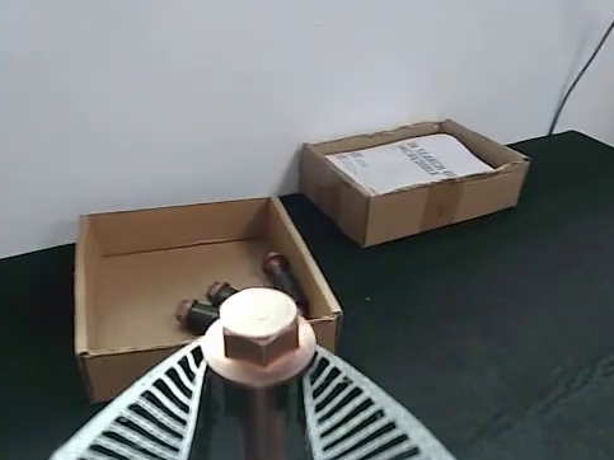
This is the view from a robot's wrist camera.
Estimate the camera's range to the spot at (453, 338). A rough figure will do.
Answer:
Roughly 422 millimeters.
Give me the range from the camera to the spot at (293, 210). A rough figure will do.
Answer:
553 millimeters or so.
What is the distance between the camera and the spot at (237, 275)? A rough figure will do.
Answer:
Maybe 449 millimeters.
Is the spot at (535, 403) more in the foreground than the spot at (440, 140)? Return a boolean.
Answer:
True
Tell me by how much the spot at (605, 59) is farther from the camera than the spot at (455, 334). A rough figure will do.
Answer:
Around 337 millimeters, I think.
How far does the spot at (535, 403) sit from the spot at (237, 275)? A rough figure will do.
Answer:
Approximately 231 millimeters.
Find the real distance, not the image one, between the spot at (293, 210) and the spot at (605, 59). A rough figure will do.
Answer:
Just about 497 millimeters.
